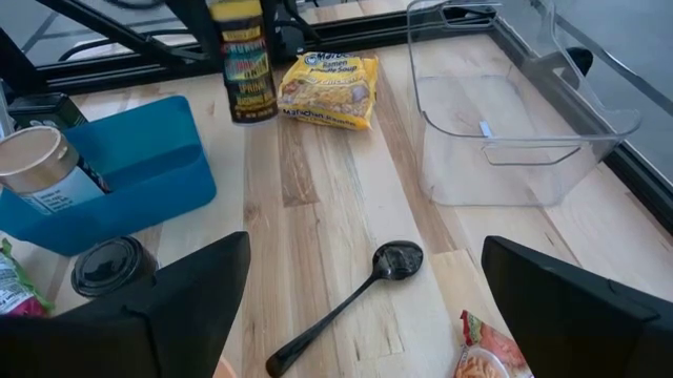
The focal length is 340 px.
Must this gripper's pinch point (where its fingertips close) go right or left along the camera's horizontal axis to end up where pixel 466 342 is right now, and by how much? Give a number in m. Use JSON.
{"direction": "right", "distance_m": 0.085}

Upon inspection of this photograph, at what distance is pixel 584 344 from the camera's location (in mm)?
69

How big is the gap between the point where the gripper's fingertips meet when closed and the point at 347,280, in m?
0.21

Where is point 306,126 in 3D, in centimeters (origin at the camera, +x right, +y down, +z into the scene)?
(-4.0, -8.5, 45.3)

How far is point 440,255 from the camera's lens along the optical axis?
1.059 feet

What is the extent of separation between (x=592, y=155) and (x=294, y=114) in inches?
12.55

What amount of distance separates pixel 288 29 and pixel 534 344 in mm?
560

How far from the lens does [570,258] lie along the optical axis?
1.021 feet

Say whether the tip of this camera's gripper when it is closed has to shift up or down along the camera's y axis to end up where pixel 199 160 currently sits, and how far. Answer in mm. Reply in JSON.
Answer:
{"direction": "up", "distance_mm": 49}

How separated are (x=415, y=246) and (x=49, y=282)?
0.36 m

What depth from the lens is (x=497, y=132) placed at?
0.42 meters

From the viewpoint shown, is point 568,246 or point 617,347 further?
point 568,246

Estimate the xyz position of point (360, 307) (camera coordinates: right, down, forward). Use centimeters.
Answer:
(2.0, 10.1, 29.8)

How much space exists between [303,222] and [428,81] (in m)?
0.29

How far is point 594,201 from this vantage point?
1.142 feet

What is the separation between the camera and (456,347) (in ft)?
0.89

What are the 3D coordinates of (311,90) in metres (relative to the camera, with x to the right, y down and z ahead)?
(-0.031, -0.126, 0.430)

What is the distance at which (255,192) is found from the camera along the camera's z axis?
0.39 meters

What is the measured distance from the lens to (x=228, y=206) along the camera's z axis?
1.239 ft

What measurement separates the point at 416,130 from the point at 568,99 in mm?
189

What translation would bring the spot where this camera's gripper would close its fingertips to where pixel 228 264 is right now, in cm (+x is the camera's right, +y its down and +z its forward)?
(-3.9, 0.1, -1.9)

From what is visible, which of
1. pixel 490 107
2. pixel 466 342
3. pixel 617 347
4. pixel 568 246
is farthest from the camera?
pixel 490 107

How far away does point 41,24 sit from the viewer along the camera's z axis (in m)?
2.26

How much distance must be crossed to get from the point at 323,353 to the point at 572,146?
260mm

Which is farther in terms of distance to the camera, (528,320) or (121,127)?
(121,127)

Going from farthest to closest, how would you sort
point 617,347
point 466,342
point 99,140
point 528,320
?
point 99,140, point 466,342, point 528,320, point 617,347

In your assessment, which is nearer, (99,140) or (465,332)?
(465,332)
